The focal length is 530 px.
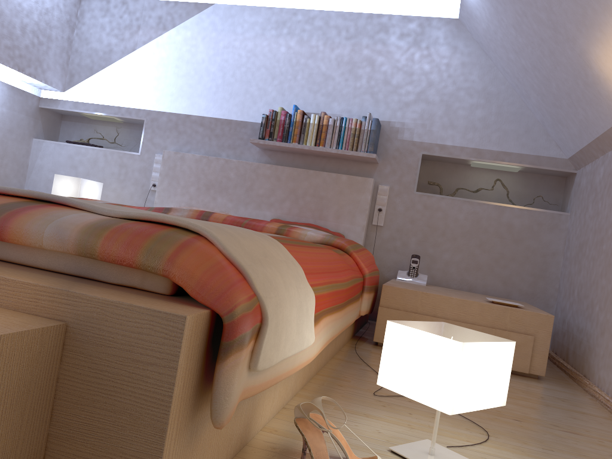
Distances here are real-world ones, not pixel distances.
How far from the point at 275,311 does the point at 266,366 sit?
110 millimetres

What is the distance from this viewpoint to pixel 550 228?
3.53 m

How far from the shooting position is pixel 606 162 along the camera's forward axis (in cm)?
289

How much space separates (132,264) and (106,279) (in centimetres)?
10

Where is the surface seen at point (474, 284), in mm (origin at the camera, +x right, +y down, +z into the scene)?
(1148, 373, 3616)

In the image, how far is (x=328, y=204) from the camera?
3775 millimetres

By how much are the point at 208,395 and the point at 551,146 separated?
10.7ft

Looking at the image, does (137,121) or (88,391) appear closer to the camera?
(88,391)

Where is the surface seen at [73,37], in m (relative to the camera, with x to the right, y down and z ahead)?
(-1.95, -1.61, 4.46)

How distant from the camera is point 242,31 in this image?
13.5 ft

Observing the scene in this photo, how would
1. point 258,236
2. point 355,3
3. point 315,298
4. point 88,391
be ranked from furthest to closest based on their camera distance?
point 355,3, point 315,298, point 258,236, point 88,391

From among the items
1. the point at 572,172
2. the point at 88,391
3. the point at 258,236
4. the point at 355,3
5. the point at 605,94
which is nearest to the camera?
the point at 88,391

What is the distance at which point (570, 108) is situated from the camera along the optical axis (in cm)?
298

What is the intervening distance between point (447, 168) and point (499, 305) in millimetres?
1508

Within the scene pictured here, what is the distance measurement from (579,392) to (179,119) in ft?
10.8

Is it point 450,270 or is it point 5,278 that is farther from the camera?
point 450,270

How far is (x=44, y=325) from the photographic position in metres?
0.83

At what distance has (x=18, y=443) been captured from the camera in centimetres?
81

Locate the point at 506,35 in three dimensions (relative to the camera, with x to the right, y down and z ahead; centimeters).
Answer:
(119, -115, 315)

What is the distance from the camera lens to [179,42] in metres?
4.23

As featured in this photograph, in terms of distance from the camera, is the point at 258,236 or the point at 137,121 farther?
the point at 137,121

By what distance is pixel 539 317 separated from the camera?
2.64 meters

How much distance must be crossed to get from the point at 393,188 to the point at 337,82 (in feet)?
2.95
